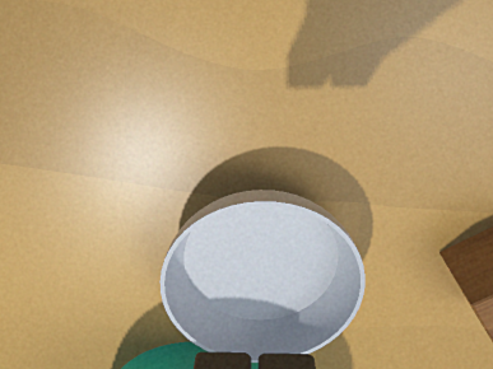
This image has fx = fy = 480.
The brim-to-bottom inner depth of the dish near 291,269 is 1.3 cm.
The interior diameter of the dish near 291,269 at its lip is 5.5 cm.
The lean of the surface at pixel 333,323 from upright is 8 deg.
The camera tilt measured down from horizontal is 61 deg.
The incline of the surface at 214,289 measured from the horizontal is 0 deg.
